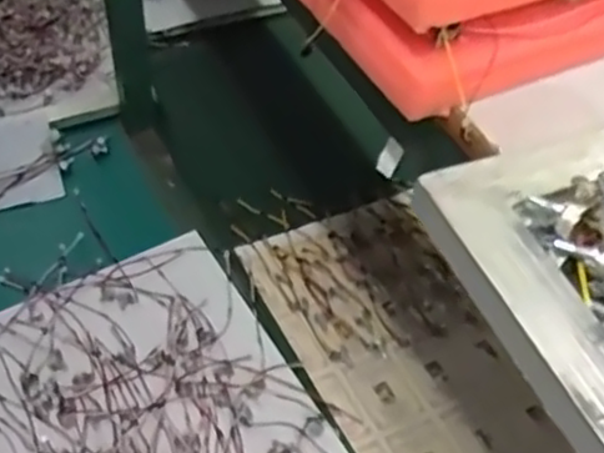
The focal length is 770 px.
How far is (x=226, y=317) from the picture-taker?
0.887m

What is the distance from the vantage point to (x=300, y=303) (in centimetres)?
92.0

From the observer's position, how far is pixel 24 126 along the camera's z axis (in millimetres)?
1053

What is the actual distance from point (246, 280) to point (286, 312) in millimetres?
66

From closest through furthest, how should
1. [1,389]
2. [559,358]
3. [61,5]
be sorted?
[559,358]
[1,389]
[61,5]

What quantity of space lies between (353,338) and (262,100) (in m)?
0.588

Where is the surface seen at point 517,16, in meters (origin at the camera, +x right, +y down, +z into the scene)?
(0.113, -0.110, 0.434)

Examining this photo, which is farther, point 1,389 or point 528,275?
point 1,389

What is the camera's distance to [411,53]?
0.433m

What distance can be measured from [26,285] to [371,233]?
43.6 cm

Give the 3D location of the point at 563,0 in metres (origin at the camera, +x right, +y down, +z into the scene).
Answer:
(0.140, -0.121, 0.447)

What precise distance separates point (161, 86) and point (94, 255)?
1.400 feet

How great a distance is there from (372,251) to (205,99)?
18.99 inches

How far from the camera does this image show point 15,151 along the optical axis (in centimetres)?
103.3

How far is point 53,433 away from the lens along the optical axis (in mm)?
772

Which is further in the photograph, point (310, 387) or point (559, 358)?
point (310, 387)

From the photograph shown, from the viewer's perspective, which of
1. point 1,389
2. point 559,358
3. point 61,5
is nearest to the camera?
point 559,358

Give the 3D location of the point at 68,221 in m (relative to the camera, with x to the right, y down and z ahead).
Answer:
(-0.297, -0.006, 0.960)

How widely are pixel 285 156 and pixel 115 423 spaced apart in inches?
29.43

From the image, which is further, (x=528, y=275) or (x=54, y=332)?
(x=54, y=332)

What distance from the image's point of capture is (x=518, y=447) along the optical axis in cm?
82.7

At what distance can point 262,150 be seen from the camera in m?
1.414

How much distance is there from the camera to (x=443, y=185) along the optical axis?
37.2cm
